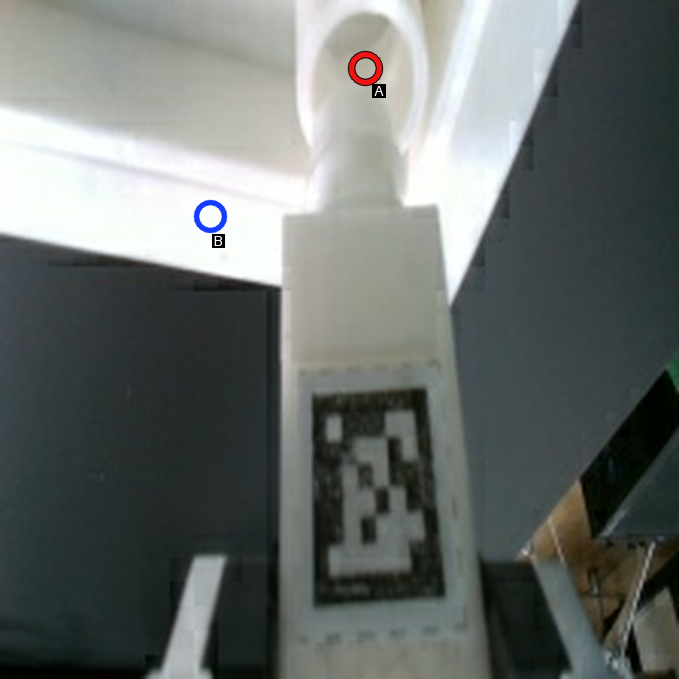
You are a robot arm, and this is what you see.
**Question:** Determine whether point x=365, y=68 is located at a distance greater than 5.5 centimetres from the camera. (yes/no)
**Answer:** yes

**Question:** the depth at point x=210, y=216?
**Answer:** about 14 centimetres

